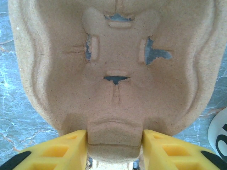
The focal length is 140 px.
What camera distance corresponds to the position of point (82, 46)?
0.10 m

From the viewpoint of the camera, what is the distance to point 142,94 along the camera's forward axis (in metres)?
0.10

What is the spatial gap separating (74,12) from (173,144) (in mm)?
101

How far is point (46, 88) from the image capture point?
0.08 m

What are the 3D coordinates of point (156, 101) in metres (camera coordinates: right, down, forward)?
(0.028, 0.012, 0.095)

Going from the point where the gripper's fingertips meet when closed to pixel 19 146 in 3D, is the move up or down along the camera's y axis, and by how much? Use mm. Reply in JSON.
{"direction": "down", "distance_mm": 28}

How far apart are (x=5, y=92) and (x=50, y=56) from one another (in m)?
0.08

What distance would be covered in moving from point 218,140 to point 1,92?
0.19m

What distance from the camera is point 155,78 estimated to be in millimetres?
104

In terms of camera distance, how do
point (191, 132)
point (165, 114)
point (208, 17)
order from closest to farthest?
point (208, 17) < point (165, 114) < point (191, 132)

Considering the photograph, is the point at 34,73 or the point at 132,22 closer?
the point at 34,73

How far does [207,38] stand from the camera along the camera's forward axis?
0.07 m

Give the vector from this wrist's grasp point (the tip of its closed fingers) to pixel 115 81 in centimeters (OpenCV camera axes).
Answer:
(0.0, -3.7, 2.4)

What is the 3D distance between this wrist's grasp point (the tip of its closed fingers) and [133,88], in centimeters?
3.7

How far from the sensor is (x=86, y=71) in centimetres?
11.3

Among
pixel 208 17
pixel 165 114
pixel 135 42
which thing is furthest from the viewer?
pixel 135 42

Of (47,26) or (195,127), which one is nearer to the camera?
(47,26)

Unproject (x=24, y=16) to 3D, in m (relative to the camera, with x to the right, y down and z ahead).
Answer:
(-0.044, -0.033, 0.066)

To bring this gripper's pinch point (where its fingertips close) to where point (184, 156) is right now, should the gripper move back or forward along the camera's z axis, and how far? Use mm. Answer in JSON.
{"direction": "back", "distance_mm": 34}

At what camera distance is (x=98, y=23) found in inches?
4.15

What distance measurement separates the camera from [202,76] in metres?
0.07

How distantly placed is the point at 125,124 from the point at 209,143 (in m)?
0.10

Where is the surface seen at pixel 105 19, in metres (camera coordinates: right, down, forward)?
(-0.007, -0.049, 0.104)

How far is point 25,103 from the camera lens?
12.6 centimetres

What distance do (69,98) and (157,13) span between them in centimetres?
8.5

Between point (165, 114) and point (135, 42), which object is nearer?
point (165, 114)

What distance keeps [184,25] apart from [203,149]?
2.50 inches
